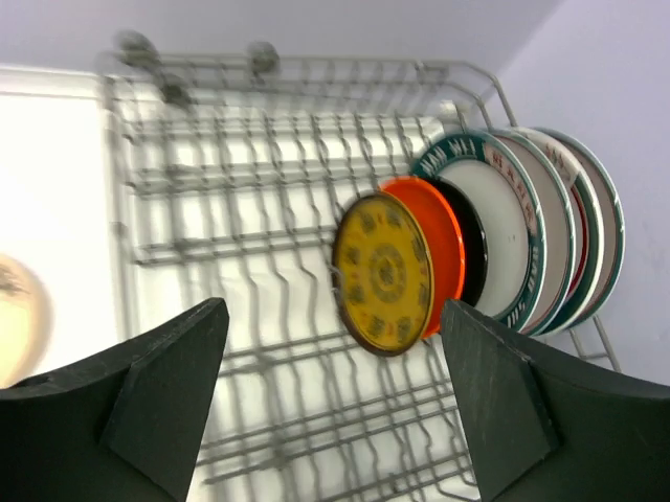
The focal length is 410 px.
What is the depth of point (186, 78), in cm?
42.5
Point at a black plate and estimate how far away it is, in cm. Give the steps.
Pixel: (462, 206)
Edges: (448, 183), (481, 294)
Size in pixels = sqrt((481 - 448)^2 + (294 - 183)^2) = 116 px
Real size: about 9.9 cm
Depth = focal length * real size / size in pixels = 410 * 9.9 / 116 = 35.0 cm
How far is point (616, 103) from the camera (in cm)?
40.4
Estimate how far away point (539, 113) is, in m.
0.490
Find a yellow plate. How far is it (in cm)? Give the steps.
Pixel: (382, 281)
Edges: (366, 195), (399, 353)
Size in pixels = sqrt((399 - 366)^2 + (353 - 195)^2) = 161 px
Real size: about 14.7 cm
Depth = focal length * real size / size in pixels = 410 * 14.7 / 161 = 37.4 cm
